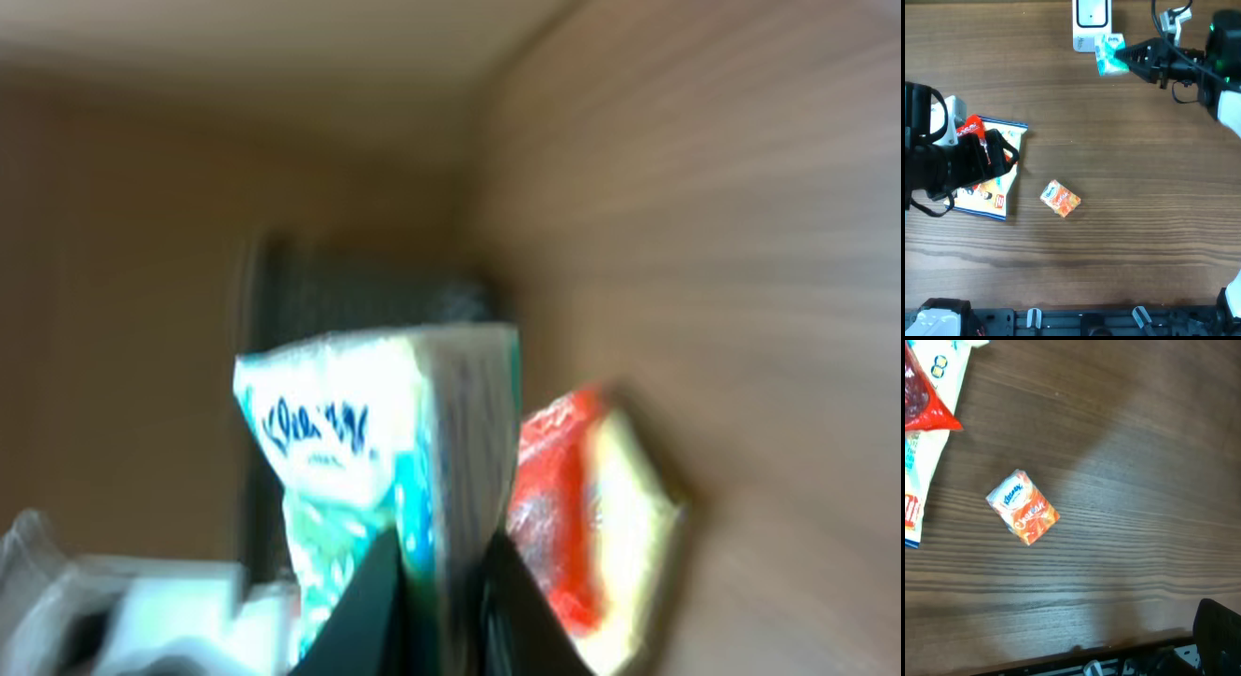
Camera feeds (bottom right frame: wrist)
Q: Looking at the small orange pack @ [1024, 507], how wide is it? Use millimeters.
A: It measures about 51 mm.
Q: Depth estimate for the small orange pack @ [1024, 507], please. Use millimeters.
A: I'd say 331 mm.
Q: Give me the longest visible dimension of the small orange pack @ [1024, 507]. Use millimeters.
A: I make the small orange pack @ [1024, 507] about 75 mm.
